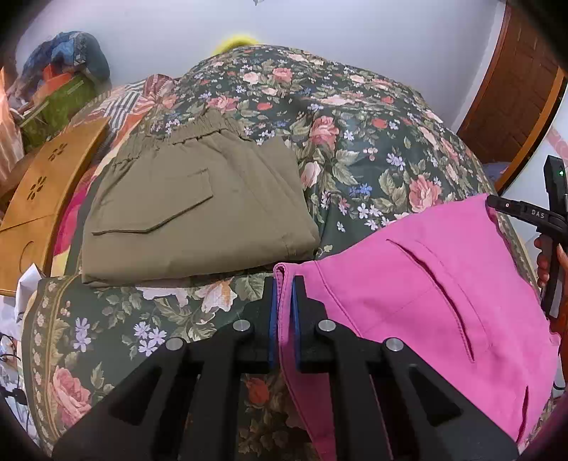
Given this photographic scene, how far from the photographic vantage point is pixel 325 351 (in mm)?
68

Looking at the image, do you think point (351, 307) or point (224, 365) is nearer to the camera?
point (224, 365)

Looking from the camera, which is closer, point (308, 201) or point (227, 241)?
point (227, 241)

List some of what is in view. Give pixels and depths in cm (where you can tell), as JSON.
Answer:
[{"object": "floral bedspread", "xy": [373, 149], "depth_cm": 24.1}, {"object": "wooden board", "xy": [42, 198]}, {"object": "pink pants", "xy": [426, 283]}]

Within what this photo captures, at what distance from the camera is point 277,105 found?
34.5 cm

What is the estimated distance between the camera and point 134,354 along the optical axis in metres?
0.099

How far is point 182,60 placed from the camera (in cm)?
91.3

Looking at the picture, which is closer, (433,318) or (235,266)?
(433,318)

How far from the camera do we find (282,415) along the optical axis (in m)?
0.091

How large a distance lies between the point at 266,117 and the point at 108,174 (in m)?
0.256

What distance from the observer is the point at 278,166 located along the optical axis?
22.5 centimetres

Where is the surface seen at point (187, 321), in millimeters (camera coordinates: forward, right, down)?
(133, -69, 65)

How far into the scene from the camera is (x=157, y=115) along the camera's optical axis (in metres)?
0.353

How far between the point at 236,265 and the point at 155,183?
108 millimetres

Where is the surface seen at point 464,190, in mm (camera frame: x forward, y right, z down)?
(261, 289, -62)

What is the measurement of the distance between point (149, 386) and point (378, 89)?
546 millimetres

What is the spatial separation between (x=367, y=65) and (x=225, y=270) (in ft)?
5.450

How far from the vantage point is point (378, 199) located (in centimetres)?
22.0
